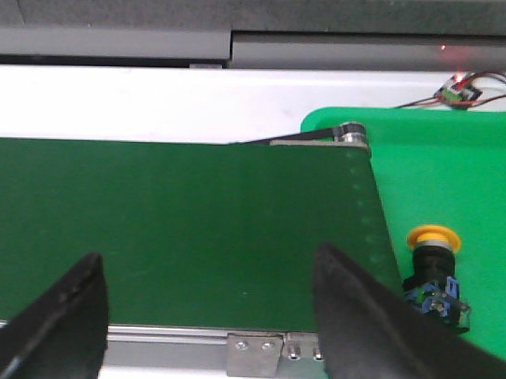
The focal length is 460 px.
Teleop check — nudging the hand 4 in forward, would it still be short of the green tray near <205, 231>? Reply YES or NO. YES.
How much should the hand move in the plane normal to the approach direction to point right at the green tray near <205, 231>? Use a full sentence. Aligning the claw with the green tray near <205, 231> in the gripper's own frame takes 0.1 in to the left and 3.4 in down.
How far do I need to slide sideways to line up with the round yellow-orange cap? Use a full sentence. Measured sideways from the fingers, the position of the round yellow-orange cap is 6.4 in to the right.
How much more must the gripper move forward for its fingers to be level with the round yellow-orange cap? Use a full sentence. Counting only the direction the gripper points, the round yellow-orange cap is ahead of the jaw tips by 8.5 in.
